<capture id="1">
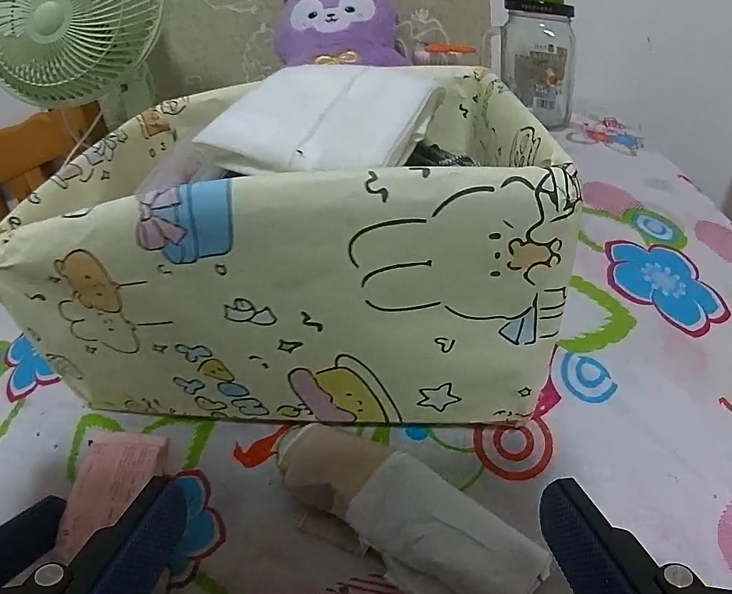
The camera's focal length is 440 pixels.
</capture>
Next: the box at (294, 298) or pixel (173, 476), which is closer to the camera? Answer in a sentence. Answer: Between the box at (294, 298) and pixel (173, 476), the one closer to the camera is the box at (294, 298).
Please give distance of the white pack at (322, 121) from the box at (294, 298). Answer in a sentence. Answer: The segment joining the white pack at (322, 121) and the box at (294, 298) has a length of 8.6 cm.
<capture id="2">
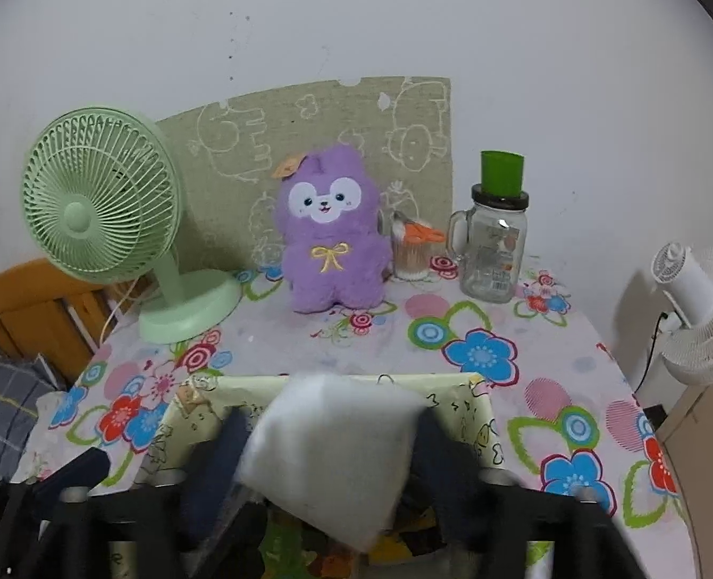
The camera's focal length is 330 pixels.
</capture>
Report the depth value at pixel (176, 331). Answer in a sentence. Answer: Pixel (176, 331) lies at roughly 38.7 cm from the camera.
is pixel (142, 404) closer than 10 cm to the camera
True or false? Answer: False.
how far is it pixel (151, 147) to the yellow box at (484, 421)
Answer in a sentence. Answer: The estimated distance from the yellow box at (484, 421) to pixel (151, 147) is 34.6 cm.
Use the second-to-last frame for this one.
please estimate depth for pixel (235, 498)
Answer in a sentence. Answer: Pixel (235, 498) is at a depth of 13.8 cm.
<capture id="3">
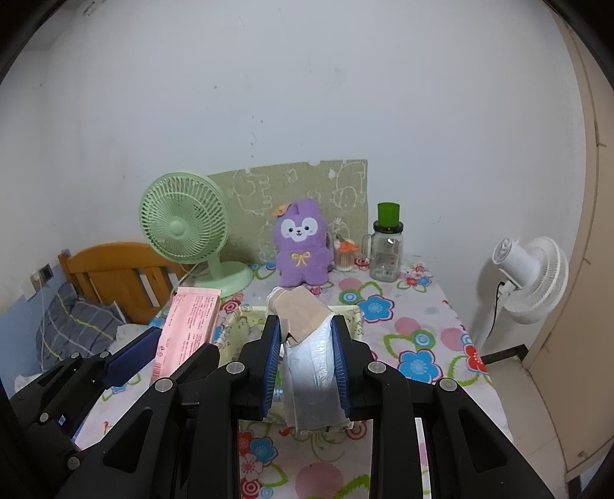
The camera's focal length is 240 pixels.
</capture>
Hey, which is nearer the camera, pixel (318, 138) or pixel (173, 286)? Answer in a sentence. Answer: Pixel (318, 138) and pixel (173, 286) differ in depth, and the closer of them is pixel (318, 138).
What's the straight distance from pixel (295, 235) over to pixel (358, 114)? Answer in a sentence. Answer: Taking depth into account, pixel (295, 235) and pixel (358, 114) are 35.3 cm apart.
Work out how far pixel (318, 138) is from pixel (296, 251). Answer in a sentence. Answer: As the crow flies, pixel (318, 138) to pixel (296, 251) is 29.5 cm.
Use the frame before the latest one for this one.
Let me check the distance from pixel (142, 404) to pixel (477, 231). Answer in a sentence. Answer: Measured point to point, pixel (142, 404) and pixel (477, 231) are 43.7 cm apart.
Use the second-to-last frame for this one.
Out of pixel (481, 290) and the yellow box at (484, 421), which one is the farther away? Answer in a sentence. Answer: Comparing pixel (481, 290) with the yellow box at (484, 421), the object at greater depth is pixel (481, 290).
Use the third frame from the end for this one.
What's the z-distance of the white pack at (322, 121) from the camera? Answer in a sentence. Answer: From where the picture was taken, the white pack at (322, 121) is about 16.2 cm away.
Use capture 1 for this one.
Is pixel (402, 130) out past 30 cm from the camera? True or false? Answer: False.
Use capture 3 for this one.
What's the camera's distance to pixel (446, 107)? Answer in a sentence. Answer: The camera's distance to pixel (446, 107) comes out to 45.7 cm.
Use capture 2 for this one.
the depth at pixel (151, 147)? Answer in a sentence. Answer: Pixel (151, 147) lies at roughly 24.7 cm from the camera.
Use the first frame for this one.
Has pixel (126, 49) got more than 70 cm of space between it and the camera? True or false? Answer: False.
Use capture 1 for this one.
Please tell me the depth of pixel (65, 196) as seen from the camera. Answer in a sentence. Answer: Measured from the camera, pixel (65, 196) is 15.8 cm away.
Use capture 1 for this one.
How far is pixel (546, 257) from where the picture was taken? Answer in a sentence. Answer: Pixel (546, 257) lies at roughly 9.9 cm from the camera.
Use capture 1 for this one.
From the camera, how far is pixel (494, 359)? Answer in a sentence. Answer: Relative to the camera, pixel (494, 359) sits at a depth of 12.2 cm.
